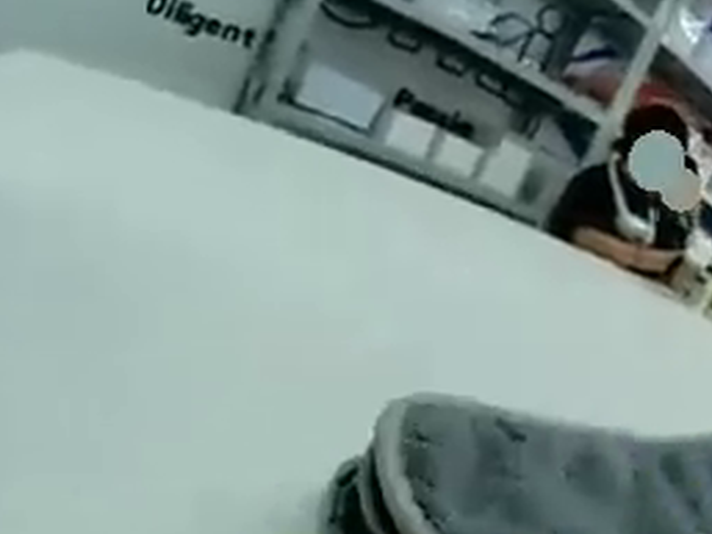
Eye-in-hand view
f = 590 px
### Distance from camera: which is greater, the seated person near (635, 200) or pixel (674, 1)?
pixel (674, 1)

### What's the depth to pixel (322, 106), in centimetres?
244.9

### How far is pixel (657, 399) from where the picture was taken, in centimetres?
44.8

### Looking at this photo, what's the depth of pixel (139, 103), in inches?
29.6

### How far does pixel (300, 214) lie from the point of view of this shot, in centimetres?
52.9

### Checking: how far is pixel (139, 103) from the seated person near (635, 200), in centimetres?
148.4

